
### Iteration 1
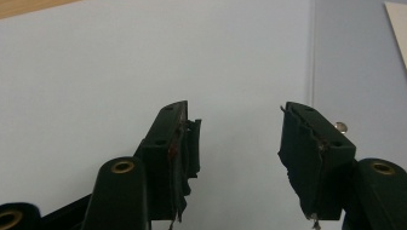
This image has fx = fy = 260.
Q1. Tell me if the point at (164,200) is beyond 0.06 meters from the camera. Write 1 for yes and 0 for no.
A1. 1

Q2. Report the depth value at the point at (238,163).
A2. 0.158 meters


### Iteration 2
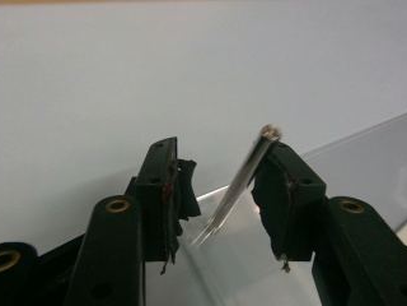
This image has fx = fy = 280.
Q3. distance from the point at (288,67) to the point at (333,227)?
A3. 0.206 meters

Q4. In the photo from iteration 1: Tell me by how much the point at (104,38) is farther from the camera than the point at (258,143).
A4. 0.053 meters

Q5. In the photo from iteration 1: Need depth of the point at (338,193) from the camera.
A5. 0.074 meters


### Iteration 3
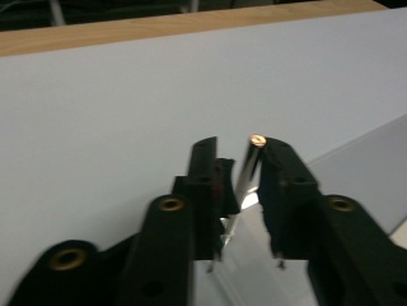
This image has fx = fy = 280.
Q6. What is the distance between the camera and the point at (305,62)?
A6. 0.281 meters

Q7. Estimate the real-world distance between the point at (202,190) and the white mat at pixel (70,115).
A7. 0.152 meters

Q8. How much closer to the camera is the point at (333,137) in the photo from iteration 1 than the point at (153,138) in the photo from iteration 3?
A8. 0.109 meters

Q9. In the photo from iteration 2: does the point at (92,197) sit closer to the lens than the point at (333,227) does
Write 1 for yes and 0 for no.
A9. 0

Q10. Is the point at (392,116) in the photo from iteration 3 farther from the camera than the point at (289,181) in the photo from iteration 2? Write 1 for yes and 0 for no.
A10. 1

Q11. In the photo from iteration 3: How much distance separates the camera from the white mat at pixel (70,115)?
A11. 0.190 meters

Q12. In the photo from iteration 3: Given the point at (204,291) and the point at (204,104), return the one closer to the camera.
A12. the point at (204,291)

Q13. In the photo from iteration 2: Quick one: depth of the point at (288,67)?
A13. 0.244 meters

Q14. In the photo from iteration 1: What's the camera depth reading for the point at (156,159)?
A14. 0.073 meters

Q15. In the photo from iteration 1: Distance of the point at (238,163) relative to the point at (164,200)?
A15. 0.089 meters

